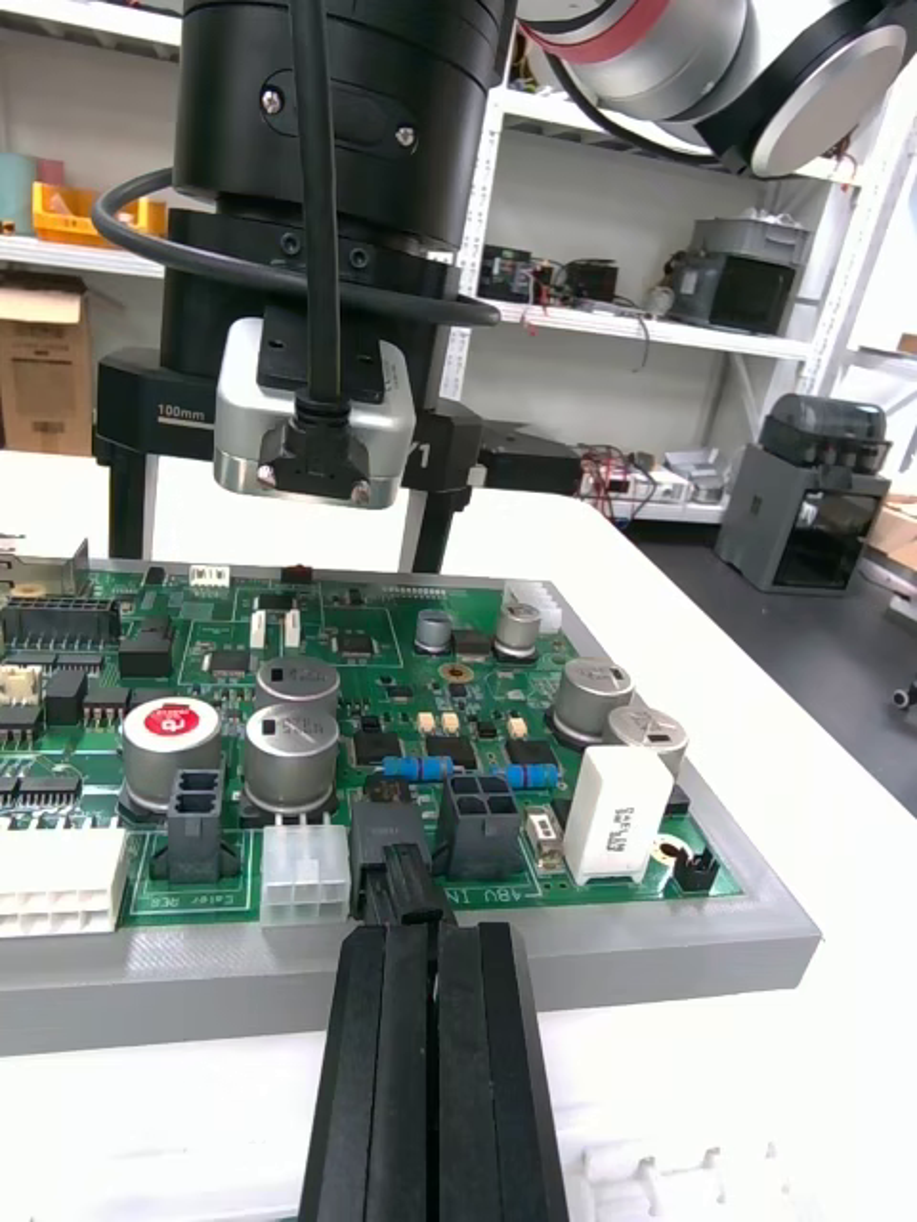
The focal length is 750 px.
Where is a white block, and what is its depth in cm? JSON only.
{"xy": [614, 816], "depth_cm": 13.6}
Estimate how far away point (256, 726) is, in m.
0.148
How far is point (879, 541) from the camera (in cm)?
253.5
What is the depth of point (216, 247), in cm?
20.2
